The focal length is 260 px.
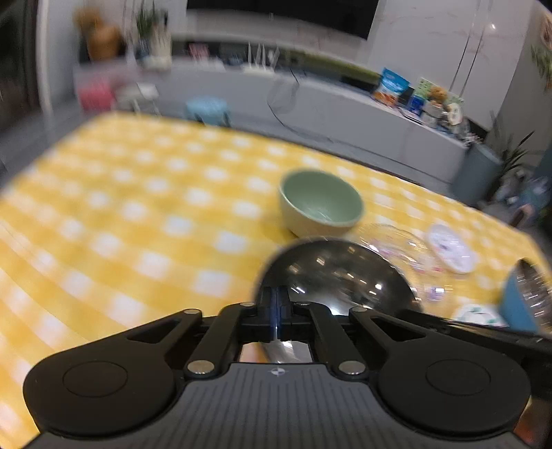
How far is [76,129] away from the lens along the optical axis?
115.2 cm

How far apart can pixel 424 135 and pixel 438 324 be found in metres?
1.59

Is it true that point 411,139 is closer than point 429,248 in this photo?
No

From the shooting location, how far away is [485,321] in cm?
23.7

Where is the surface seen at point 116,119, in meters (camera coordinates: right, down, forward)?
(-0.342, -0.237, 0.433)

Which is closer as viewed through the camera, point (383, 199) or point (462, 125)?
point (383, 199)

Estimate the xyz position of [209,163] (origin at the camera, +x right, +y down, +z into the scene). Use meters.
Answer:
(-0.099, -0.099, 0.362)

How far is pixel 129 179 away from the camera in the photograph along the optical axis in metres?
0.30

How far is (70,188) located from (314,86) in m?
1.40

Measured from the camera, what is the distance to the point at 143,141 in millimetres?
380

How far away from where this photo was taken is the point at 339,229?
249 mm

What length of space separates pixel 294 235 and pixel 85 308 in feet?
0.76

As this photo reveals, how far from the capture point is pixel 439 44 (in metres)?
1.08

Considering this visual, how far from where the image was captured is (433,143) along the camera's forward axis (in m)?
1.36

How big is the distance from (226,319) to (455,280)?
1.104ft

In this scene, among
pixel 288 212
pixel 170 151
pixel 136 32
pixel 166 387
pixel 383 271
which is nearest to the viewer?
pixel 166 387

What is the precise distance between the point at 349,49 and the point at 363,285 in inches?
66.12

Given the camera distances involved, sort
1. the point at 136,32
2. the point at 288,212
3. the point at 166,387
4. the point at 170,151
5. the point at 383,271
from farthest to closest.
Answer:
1. the point at 136,32
2. the point at 170,151
3. the point at 288,212
4. the point at 383,271
5. the point at 166,387

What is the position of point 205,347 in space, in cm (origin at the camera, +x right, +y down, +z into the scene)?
(-2.1, 3.5, 6.9)

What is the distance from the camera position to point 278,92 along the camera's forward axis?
1.37 metres

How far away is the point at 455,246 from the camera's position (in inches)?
13.20

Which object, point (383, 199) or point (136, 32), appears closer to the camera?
point (383, 199)

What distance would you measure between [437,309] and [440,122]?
1.64 m
